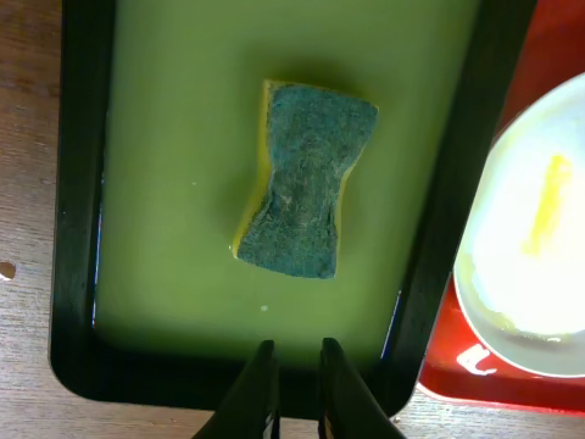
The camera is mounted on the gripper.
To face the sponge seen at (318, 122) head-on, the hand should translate 8 millimetres to the right and 32 millimetres up.
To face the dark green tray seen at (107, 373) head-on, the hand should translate 105 millimetres to the left and 96 millimetres down.
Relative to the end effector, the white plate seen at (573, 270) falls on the right.
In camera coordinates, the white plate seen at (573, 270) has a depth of 247 millimetres.
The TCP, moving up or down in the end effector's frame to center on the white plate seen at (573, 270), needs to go 65 millimetres down.
